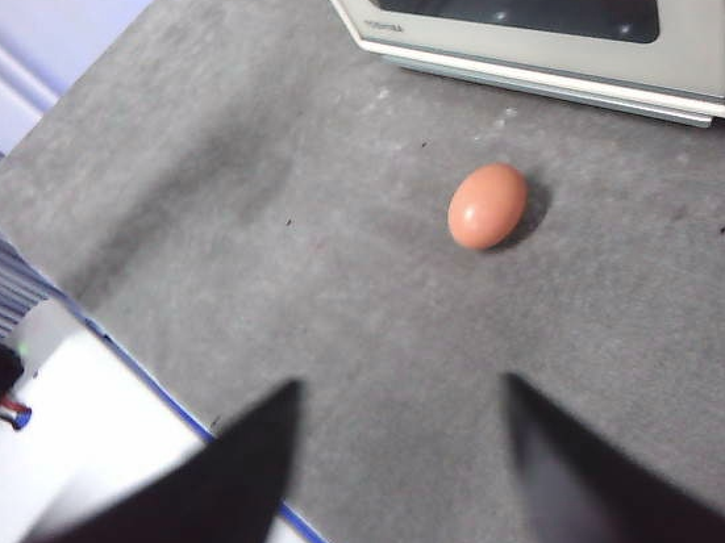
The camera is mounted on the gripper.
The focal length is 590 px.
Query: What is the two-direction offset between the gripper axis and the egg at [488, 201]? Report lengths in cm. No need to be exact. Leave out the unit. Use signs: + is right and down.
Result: [5, 3]
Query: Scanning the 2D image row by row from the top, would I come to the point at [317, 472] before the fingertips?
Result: no
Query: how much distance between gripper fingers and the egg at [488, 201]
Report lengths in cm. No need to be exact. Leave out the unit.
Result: 24
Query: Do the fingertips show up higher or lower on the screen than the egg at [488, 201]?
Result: lower
